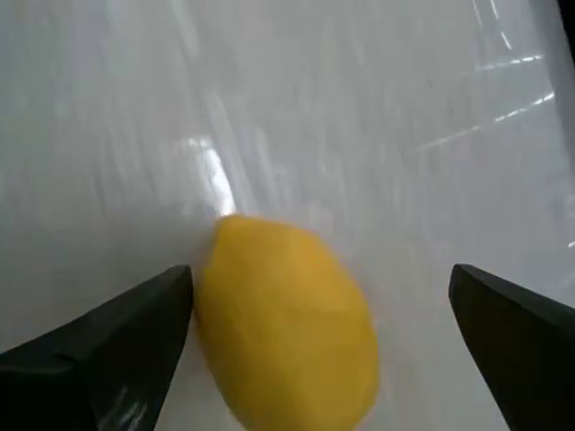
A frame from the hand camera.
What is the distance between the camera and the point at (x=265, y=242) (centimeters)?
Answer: Around 11.6 centimeters.
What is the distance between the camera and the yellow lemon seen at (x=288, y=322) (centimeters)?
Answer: Around 10.4 centimeters.
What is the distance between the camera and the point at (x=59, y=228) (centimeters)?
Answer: Around 12.8 centimeters.
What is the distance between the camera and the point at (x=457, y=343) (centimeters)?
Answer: Around 17.2 centimeters.
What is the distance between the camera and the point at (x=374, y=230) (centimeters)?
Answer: Around 16.3 centimeters.
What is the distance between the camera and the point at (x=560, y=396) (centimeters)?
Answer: Around 6.9 centimeters.
